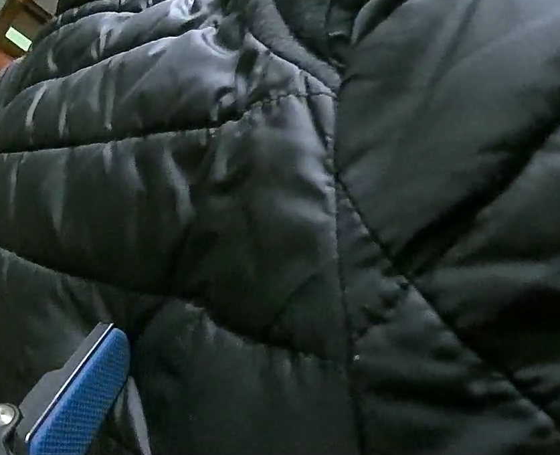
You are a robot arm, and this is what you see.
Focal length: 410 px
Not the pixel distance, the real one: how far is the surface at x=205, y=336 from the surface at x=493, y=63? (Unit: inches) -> ~3.8 in
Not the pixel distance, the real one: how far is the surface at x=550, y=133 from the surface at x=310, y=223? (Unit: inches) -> ~2.2 in
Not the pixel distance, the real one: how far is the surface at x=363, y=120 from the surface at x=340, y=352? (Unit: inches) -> ~2.1 in
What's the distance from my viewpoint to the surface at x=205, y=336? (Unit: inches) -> ~4.3 in
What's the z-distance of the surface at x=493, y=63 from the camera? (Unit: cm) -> ~7.1 cm
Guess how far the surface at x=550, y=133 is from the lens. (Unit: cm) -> ~6.3 cm
